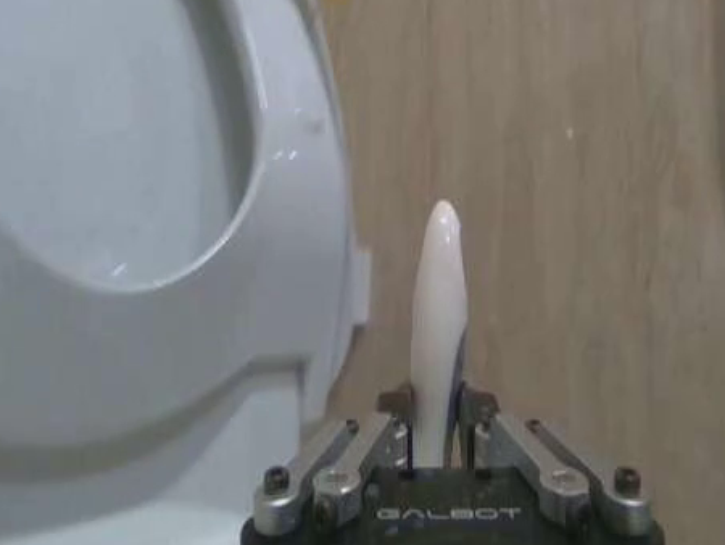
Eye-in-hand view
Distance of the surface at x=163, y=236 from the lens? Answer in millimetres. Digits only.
386
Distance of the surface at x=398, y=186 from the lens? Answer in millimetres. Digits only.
812
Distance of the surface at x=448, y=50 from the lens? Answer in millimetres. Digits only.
762
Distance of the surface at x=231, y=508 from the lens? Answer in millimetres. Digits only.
379
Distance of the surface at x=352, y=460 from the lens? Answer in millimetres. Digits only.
140
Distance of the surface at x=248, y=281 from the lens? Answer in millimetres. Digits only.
381
